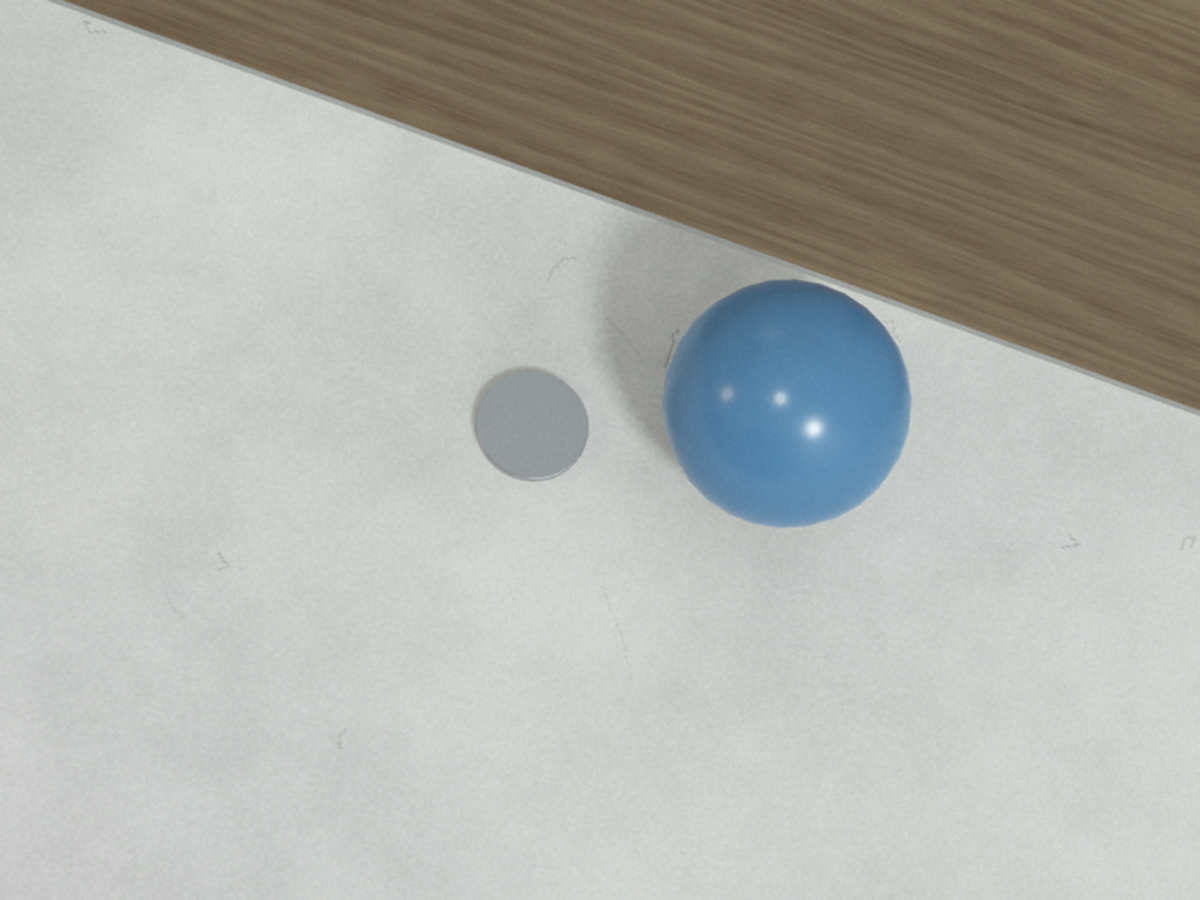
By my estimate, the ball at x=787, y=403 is 20 inches from the camera.
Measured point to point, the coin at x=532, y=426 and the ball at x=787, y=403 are 2 inches apart.
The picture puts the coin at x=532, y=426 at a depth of 21 inches.
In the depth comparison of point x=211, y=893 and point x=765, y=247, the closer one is point x=211, y=893.
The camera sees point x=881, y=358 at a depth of 20 inches.
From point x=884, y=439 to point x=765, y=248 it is 36 inches.
